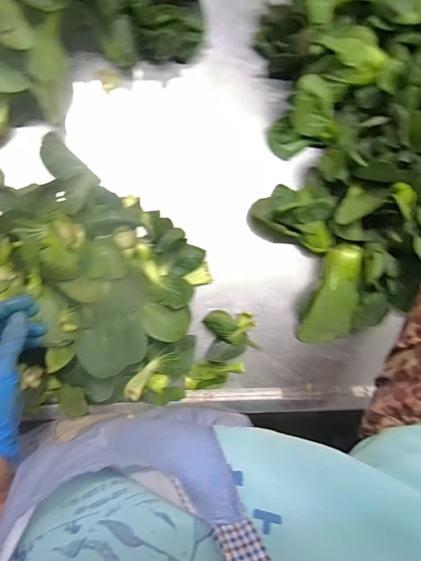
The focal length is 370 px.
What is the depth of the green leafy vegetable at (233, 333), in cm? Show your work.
Edge pixels: (202, 323), (255, 323)
True size ~ 7.0 cm
Size in pixels = 255 - 202 = 53 px
Depth = focal length * true size / size in pixels = 370 * 7.0 / 53 = 48.9 cm
